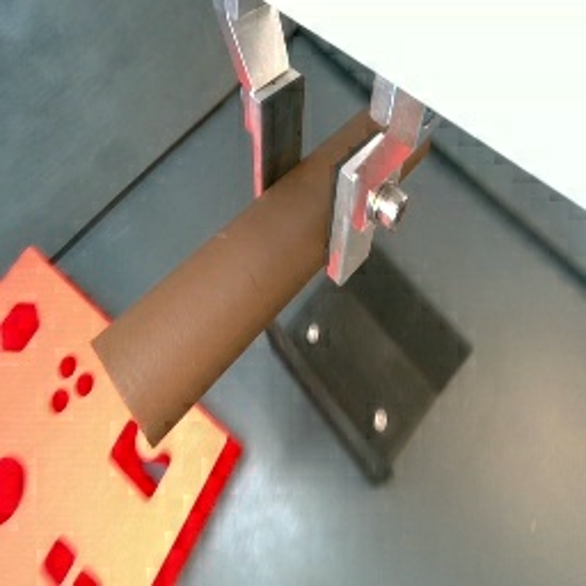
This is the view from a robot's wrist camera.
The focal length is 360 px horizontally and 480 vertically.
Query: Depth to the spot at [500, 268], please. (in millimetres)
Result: Close to 320 mm.
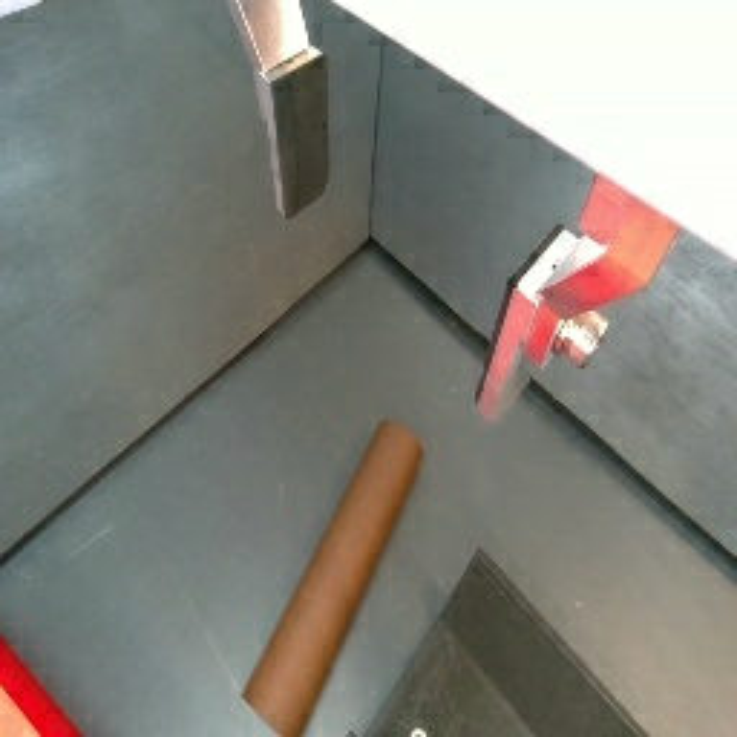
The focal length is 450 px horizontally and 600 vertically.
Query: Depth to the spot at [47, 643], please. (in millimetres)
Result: Close to 261 mm.
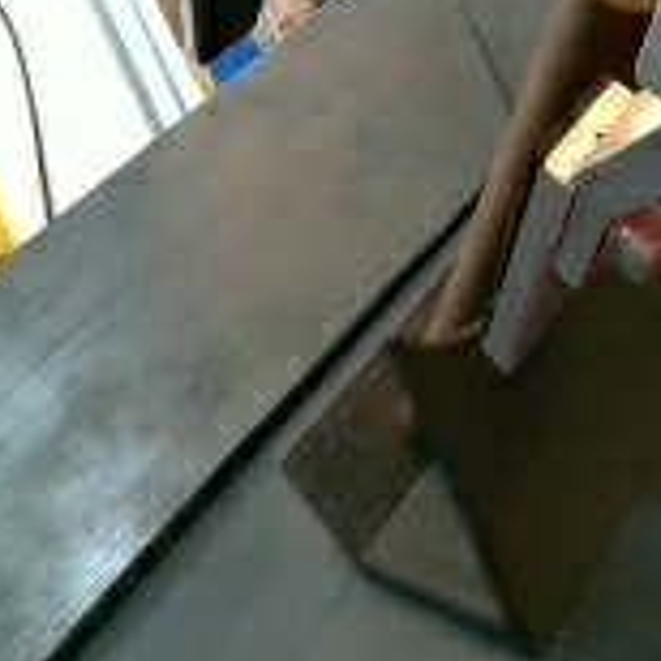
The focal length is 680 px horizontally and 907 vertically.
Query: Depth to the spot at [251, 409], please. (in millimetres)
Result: Close to 387 mm.
